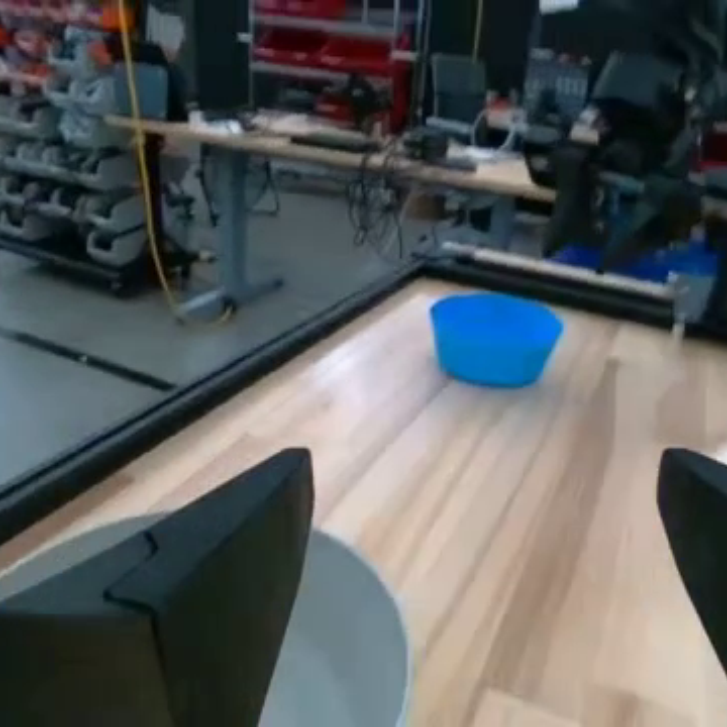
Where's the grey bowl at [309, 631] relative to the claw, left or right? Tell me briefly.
Relative to the gripper, the grey bowl at [309, 631] is on the left.
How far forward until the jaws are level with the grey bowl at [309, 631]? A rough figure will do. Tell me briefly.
The gripper's remaining advance to be level with the grey bowl at [309, 631] is 13 cm.
